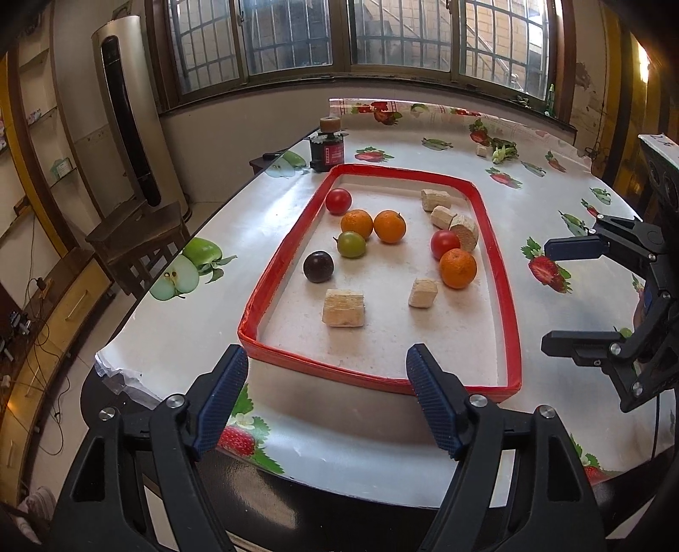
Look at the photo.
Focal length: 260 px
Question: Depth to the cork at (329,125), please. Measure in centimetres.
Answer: 37 centimeters

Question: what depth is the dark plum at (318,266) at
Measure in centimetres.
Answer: 23 centimeters

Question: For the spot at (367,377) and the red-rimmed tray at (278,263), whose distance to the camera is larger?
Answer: the red-rimmed tray at (278,263)

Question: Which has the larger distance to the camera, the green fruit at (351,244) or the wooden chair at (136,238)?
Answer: the wooden chair

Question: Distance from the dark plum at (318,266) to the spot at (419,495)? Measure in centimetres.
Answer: 20 centimeters

